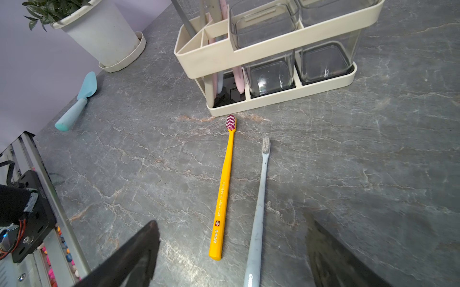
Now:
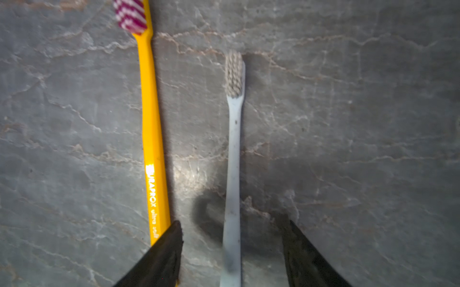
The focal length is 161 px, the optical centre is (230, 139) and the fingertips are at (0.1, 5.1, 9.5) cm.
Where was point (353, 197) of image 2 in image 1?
[322, 204]
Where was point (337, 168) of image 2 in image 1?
[313, 189]
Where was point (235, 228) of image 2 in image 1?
[261, 214]
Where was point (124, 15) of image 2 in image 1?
[229, 124]
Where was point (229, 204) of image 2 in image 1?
[259, 202]
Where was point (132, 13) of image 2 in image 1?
[232, 123]
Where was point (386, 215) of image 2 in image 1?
[341, 216]
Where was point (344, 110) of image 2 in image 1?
[313, 163]
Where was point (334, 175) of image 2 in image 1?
[312, 193]
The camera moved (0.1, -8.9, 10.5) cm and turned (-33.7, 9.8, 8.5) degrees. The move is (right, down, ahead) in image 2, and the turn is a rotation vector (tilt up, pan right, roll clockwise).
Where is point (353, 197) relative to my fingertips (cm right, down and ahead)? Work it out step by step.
Same point in image 1: (322, 204)
Lens distortion: small
Corrected for the turn = (322, 204) rotated by (33.7, -9.8, -8.5) degrees = (287, 94)
Shift in y = 94 - 197 = -103 px
Pixels from centre = 94 - 139 = -45 px
Depth = (focal length * move down - pixels from centre * move ahead) / shift = (161 * (-8.9) - (-45) * 10.5) / (-103) = (-1432.9 - (-472.5)) / (-103) = -960.4 / (-103) = 9.3 cm
Right of the camera ~ 7.1 cm
Down from the camera ~ 3.1 cm
From the fingertips = (right, down, depth) - fingertips = (7.1, 3.1, 9.3) - (0.1, 5.1, 9.5) = (7.0, -2.0, -0.2) cm
Would the fingertips close on that exact spot? no
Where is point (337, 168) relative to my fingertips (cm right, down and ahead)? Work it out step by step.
Same point in image 1: (313, 189)
Lens distortion: small
Corrected for the turn = (313, 189) rotated by (33.7, -9.8, -8.5) degrees = (280, 81)
Shift in y = 81 - 168 = -87 px
Pixels from centre = 81 - 139 = -58 px
Depth = (focal length * move down - pixels from centre * move ahead) / shift = (161 * (-8.9) - (-58) * 10.5) / (-87) = (-1432.9 - (-609)) / (-87) = -823.9 / (-87) = 9.5 cm
Right of the camera = (x - centre x) * depth / focal length = (337 - 230) * 9.5 / 161 = 6.3 cm
Down from the camera = (y - centre y) * depth / focal length = (168 - 139) * 9.5 / 161 = 1.7 cm
From the fingertips = (right, down, depth) - fingertips = (6.3, 1.7, 9.5) - (0.1, 5.1, 9.5) = (6.2, -3.4, 0.0) cm
Would the fingertips close on that exact spot? no
